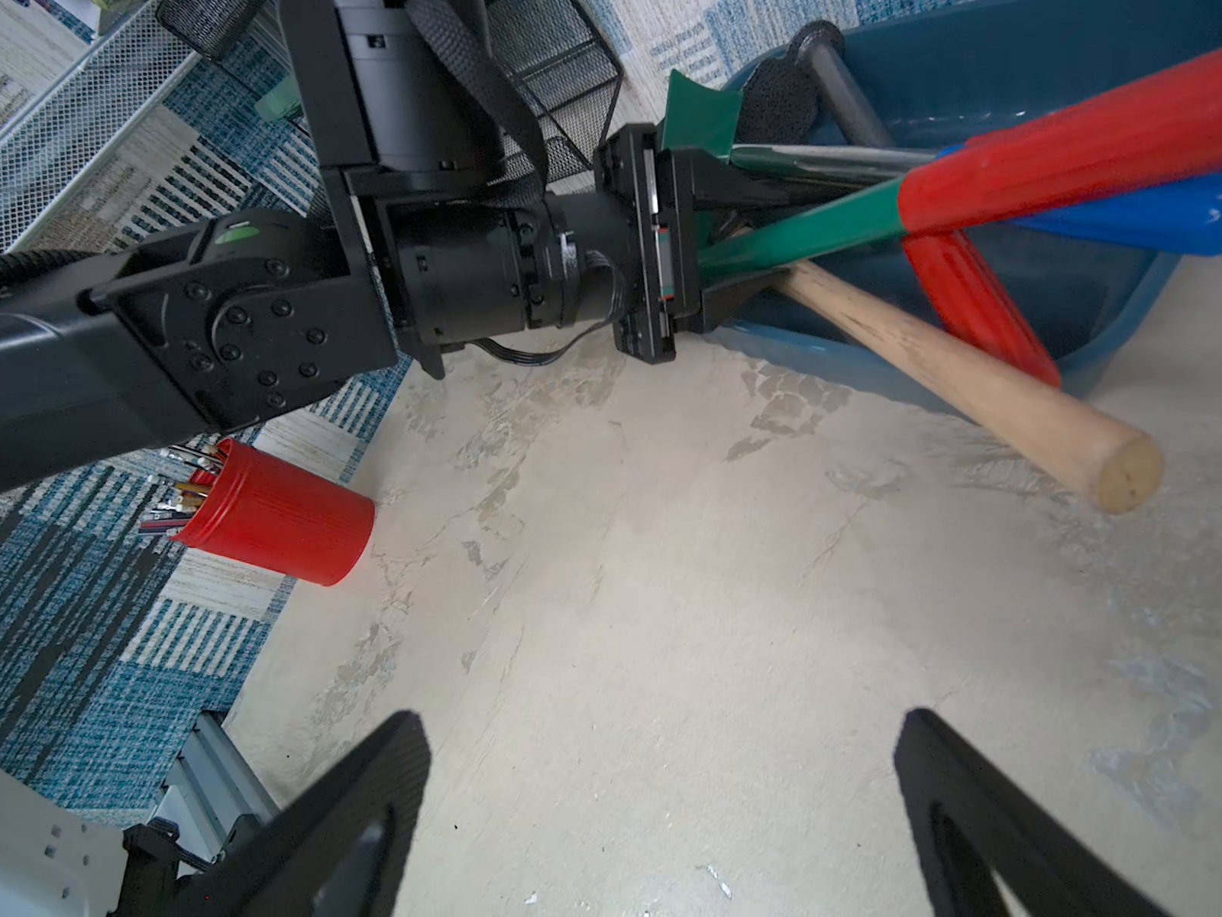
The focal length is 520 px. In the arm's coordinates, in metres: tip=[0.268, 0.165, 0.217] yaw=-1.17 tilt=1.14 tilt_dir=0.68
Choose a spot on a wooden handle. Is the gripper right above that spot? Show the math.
Wooden handle: at (1084, 447)
Going straight down, the gripper lands at: (891, 803)
Error right in the image: about 0.097 m
Error up in the image: about 0.074 m
Image right, in the arm's axes = (cos(yaw), sin(yaw)) = (cos(-1.17), sin(-1.17)) = (0.390, -0.921)
Image up, in the arm's axes = (-sin(yaw), cos(yaw)) = (0.921, 0.390)
Move = error right * image right + error up * image up = 0.097 * (0.390, -0.921) + 0.074 * (0.921, 0.390) = (0.106, -0.060) m
Target = tip + move = (0.268, 0.165) + (0.106, -0.060) = (0.374, 0.105) m
Length of the move = sqrt(0.106^2 + (-0.060)^2) = 0.122 m
Lined up (within 0.02 m)? 0.122 >= 0.02, so no
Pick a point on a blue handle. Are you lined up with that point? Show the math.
Blue handle: at (1200, 215)
Going straight down, the gripper lands at: (891, 803)
Error right in the image: about 0.143 m
Error up in the image: about 0.124 m
Image right, in the arm's axes = (cos(yaw), sin(yaw)) = (cos(-1.17), sin(-1.17)) = (0.390, -0.921)
Image up, in the arm's axes = (-sin(yaw), cos(yaw)) = (0.921, 0.390)
Move = error right * image right + error up * image up = 0.143 * (0.390, -0.921) + 0.124 * (0.921, 0.390) = (0.170, -0.083) m
Target = tip + move = (0.268, 0.165) + (0.170, -0.083) = (0.438, 0.082) m
Length of the move = sqrt(0.170^2 + (-0.083)^2) = 0.189 m
Lined up (within 0.02 m)? 0.189 >= 0.02, so no
